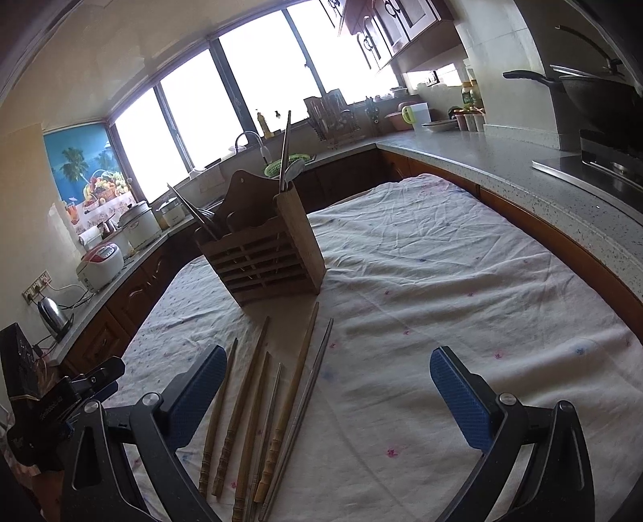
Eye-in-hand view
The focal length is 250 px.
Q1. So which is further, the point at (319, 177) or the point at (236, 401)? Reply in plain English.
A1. the point at (319, 177)

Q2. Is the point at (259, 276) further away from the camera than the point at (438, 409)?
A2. Yes.

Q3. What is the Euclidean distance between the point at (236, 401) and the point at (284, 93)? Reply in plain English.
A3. Just about 77.0 inches.

